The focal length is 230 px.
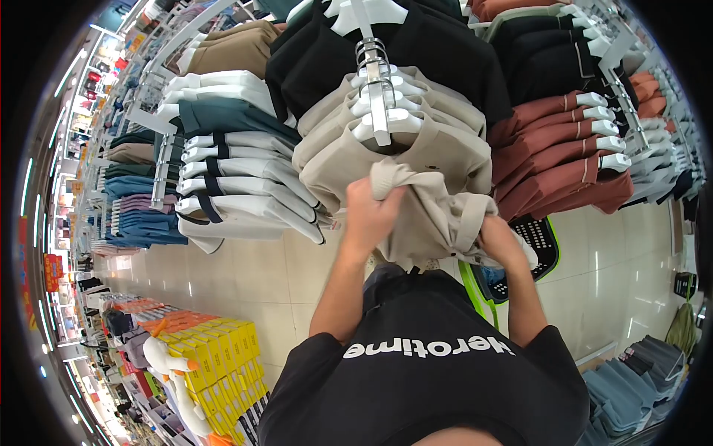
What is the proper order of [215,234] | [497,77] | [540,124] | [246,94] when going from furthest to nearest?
[215,234], [246,94], [540,124], [497,77]

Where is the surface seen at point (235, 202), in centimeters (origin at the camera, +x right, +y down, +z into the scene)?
(-33.8, -9.0, 51.0)

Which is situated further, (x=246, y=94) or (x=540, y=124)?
(x=246, y=94)

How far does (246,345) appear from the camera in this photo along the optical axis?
156.2 centimetres

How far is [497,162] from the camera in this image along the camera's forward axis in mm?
506

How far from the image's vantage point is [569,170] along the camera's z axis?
35.5cm

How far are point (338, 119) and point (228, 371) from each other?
5.988ft

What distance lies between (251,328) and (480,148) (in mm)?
2054

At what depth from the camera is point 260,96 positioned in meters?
0.455

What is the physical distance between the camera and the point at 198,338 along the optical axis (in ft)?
3.969

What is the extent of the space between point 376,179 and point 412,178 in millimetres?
46

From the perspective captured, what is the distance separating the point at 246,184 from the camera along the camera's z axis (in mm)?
520

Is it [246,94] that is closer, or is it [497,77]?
[497,77]

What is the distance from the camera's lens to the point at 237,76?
0.394 metres

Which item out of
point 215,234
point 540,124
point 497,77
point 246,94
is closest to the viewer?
point 497,77

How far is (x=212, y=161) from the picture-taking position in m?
0.496

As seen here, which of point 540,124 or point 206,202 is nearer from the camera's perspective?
point 540,124

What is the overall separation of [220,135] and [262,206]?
252 mm

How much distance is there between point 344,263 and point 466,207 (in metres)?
0.221

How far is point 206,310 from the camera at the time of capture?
199.1cm

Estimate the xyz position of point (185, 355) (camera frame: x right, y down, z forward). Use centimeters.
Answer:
(-113.1, 73.4, 92.7)

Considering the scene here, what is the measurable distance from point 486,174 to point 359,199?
1.385 ft

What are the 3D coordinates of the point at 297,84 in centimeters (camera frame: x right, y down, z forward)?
(-15.1, -33.1, 39.1)
